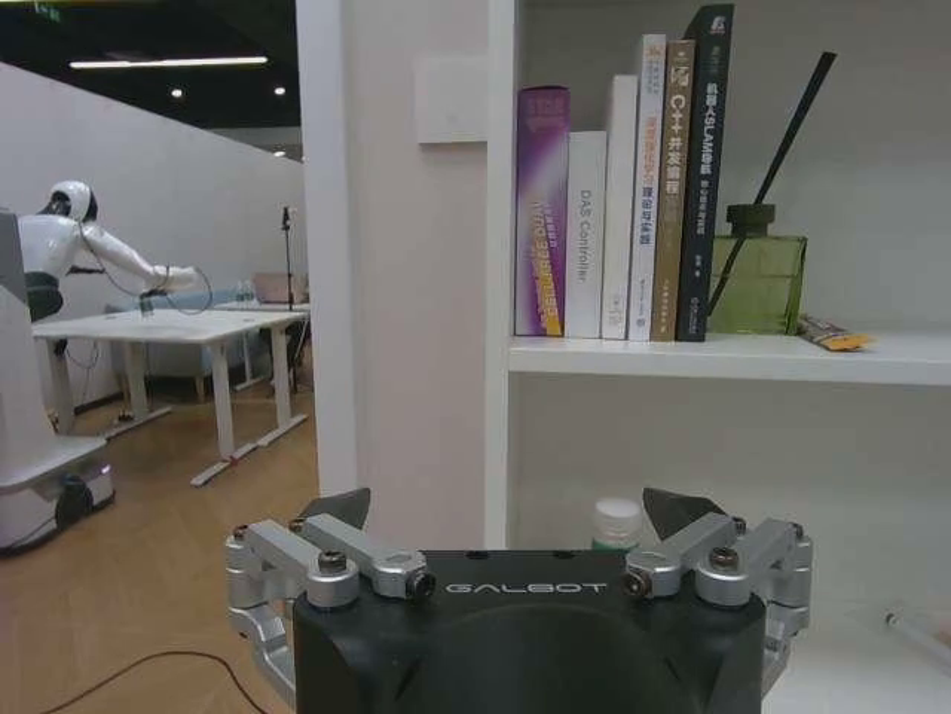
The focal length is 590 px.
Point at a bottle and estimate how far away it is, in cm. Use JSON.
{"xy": [618, 516], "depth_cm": 49.4}
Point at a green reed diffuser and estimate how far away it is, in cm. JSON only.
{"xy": [758, 267], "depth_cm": 52.5}
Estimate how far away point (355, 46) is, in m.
0.659
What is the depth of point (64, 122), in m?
3.591
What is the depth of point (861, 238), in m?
0.626
